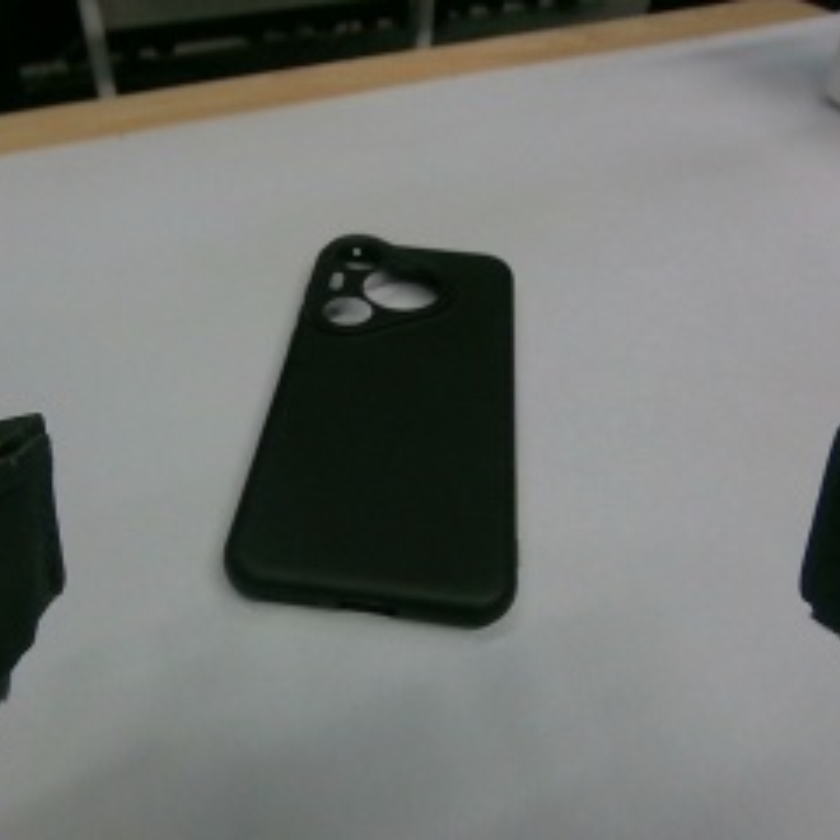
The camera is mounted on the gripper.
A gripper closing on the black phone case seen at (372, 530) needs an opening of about 7.5 cm.
